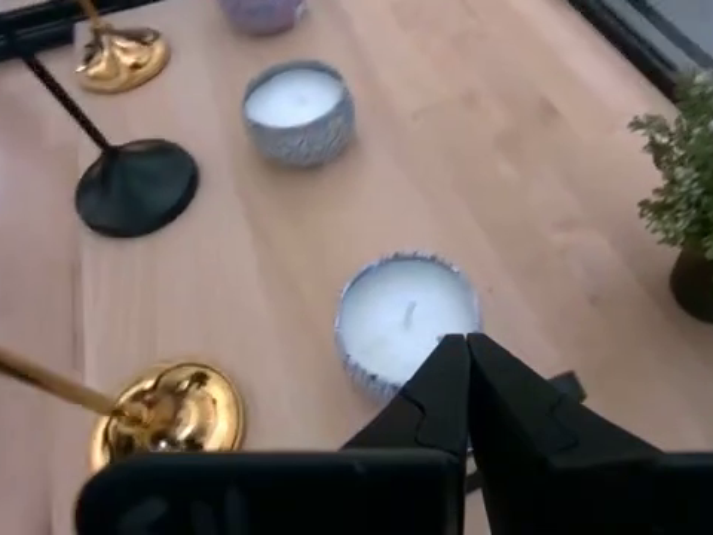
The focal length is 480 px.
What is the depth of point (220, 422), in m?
0.202
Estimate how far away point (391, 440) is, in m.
0.060
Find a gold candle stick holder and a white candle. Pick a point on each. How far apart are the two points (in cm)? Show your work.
Gold candle stick holder: at (125, 58), depth: about 32.7 cm
White candle: at (300, 94), depth: about 27.3 cm
Difference across the image: about 14.2 cm
Depth difference = 32.7 - 27.3 = 5.4 cm
Total distance = sqrt(difference across the image^2 + depth difference^2) = sqrt(14.2^2 + 5.4^2) = 15.2 cm
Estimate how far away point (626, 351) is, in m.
0.368
